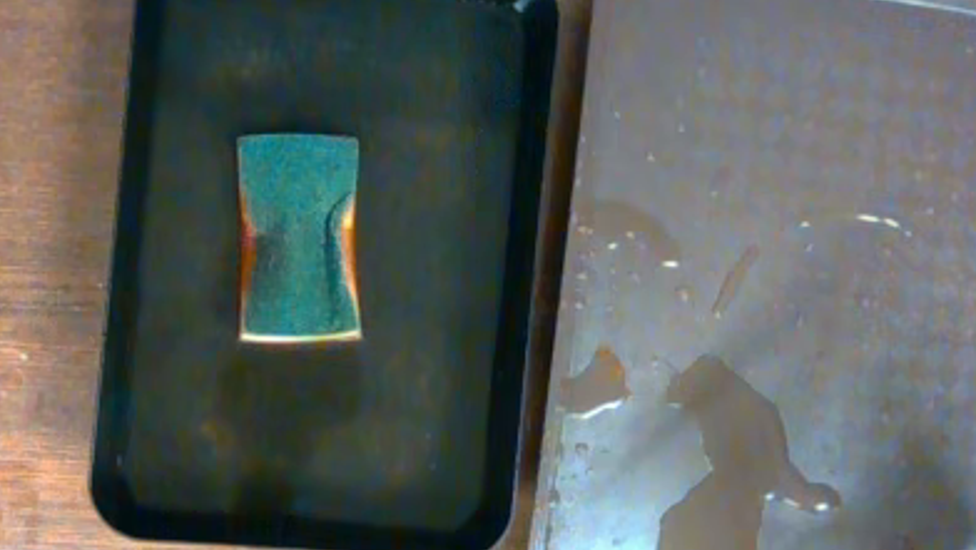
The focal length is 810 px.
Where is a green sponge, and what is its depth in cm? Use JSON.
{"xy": [295, 167], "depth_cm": 36.8}
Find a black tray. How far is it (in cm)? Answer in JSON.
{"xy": [302, 446], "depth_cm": 39.6}
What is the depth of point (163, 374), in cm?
38.8
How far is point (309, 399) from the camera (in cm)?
39.6
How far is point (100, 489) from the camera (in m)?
0.369
